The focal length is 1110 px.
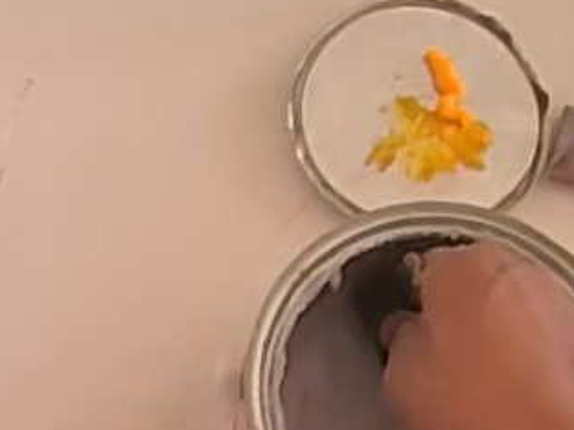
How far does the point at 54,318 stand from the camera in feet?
1.93

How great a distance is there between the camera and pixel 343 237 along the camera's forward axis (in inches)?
17.68

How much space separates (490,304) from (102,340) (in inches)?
10.20

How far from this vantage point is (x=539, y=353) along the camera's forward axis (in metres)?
0.38

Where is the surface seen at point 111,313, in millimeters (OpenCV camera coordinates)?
(-94, 53, 589)

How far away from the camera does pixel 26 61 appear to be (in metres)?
0.63

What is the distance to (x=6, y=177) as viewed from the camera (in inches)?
24.08

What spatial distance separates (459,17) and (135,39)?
0.19m

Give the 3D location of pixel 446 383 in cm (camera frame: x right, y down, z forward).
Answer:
(5.3, 5.6, 37.5)

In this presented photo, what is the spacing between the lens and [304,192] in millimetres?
610

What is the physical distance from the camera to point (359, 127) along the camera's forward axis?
2.043 ft

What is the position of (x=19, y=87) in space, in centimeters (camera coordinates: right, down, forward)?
(-15.3, -7.3, 62.7)

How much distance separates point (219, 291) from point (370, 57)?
0.524 ft

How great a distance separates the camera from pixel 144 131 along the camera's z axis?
2.041ft

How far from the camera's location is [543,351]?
1.245 feet

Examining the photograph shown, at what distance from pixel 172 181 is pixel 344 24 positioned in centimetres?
13.4

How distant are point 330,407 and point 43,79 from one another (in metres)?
0.26
